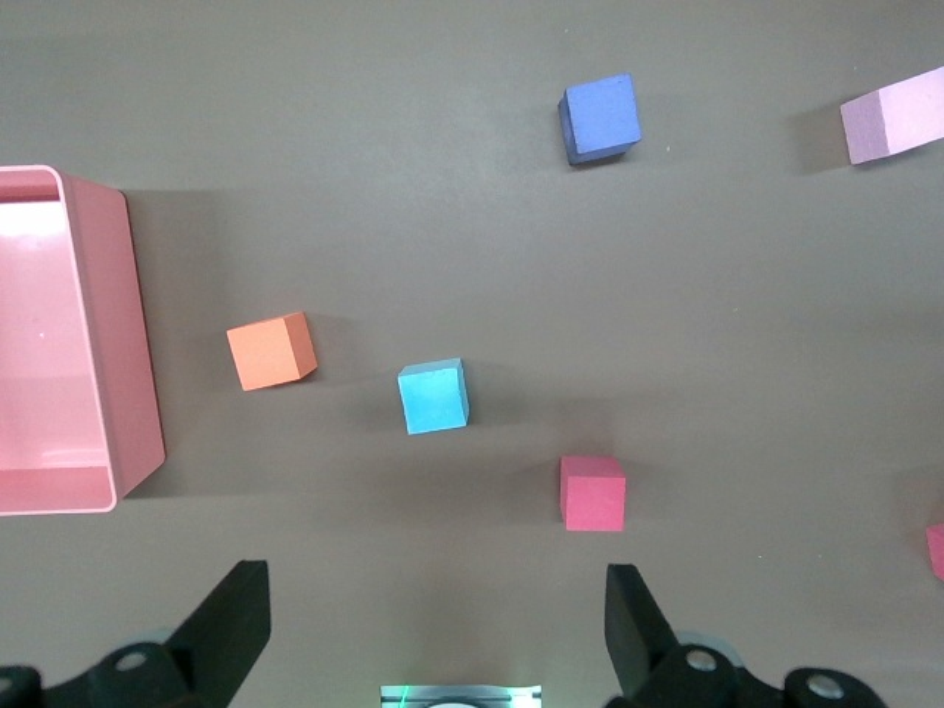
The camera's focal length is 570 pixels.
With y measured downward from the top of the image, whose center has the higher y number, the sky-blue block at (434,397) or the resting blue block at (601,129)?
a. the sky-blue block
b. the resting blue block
a.
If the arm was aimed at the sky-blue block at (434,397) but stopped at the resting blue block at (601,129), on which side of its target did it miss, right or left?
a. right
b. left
a.
